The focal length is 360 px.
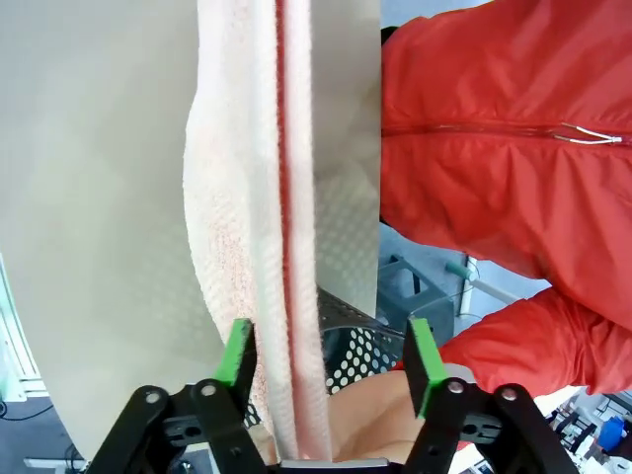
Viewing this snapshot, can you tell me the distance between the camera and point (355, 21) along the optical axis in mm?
479

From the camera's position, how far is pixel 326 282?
22.90 inches

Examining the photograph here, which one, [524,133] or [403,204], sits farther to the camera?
[403,204]

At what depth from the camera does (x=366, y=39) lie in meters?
0.494

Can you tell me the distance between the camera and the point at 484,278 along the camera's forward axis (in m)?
2.063

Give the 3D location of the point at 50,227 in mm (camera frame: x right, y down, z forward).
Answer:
(-365, -22, 395)

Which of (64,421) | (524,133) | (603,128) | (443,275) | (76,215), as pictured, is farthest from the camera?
(443,275)

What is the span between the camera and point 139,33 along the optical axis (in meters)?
0.374

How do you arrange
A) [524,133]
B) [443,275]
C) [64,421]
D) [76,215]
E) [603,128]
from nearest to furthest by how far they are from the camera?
[603,128] → [524,133] → [76,215] → [64,421] → [443,275]

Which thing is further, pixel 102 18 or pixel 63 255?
pixel 63 255

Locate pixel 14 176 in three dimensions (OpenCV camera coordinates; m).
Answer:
(-0.413, -0.092, 0.355)

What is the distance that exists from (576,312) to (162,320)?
0.559m

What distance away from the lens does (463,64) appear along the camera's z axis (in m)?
0.373

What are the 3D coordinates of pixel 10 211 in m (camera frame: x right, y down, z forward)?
(-0.426, -0.044, 0.363)

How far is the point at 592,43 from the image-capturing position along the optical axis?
0.745ft

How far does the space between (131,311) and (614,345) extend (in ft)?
2.098

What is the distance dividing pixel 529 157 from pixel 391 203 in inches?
11.13

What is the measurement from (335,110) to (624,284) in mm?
444

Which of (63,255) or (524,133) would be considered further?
(63,255)

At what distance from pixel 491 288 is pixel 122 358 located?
6.078 feet

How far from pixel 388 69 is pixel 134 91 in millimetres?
378

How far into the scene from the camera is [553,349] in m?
0.317

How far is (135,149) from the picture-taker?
0.418 metres
